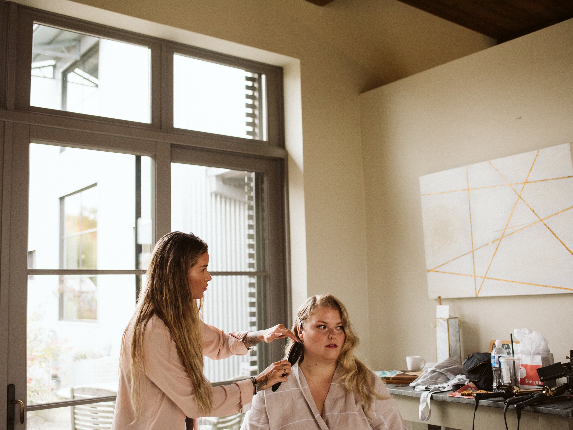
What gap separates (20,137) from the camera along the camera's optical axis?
293cm

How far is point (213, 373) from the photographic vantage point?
11.6 ft

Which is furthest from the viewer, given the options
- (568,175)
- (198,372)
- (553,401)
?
(568,175)

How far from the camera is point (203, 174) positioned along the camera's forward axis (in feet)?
12.0

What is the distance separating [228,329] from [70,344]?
0.99 meters

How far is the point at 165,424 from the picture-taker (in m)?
1.99

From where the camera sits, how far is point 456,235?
11.3 feet

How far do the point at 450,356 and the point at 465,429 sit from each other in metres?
0.64

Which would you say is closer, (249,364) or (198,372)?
(198,372)

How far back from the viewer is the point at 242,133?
3837 millimetres

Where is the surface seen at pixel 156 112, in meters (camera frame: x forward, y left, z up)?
(3.44, 0.79, 0.63)

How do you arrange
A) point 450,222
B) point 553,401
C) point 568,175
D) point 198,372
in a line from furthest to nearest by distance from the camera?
point 450,222 > point 568,175 > point 553,401 > point 198,372

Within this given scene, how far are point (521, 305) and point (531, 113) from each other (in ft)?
3.56

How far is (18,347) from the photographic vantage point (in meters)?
2.79

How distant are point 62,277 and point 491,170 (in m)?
2.49

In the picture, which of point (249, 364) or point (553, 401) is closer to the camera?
point (553, 401)

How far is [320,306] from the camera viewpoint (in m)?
2.44

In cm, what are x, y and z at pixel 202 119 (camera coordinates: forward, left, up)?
(367, 55, 62)

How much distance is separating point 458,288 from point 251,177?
60.6 inches

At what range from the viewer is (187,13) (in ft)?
11.3

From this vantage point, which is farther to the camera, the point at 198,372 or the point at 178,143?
the point at 178,143

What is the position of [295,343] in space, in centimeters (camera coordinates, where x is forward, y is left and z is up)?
(241, -4, -55)

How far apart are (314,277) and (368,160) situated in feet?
3.24
